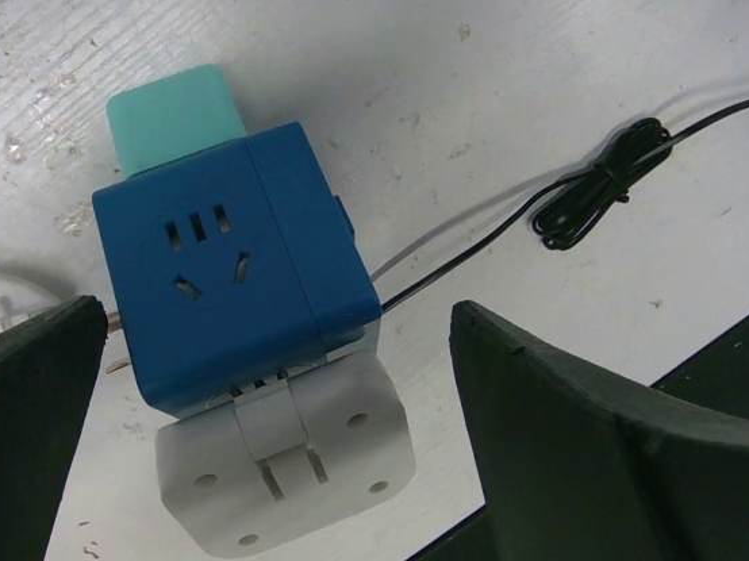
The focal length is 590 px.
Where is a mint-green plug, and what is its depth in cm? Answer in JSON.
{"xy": [173, 120], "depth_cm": 18.3}
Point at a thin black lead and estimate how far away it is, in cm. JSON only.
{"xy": [591, 183], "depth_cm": 23.6}
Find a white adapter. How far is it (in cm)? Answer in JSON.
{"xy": [287, 446], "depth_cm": 14.5}
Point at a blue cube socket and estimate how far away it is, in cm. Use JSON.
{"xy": [233, 269], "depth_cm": 14.0}
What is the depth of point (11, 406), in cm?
10.3
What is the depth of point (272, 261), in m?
0.140
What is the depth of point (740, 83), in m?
0.243
